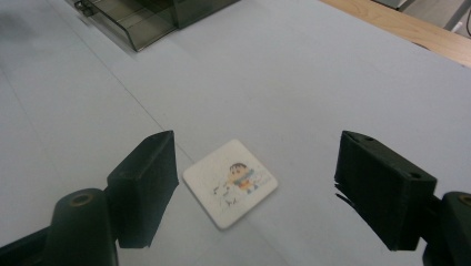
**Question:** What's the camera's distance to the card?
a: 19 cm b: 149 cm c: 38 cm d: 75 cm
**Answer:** a

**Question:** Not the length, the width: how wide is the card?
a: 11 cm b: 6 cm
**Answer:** b

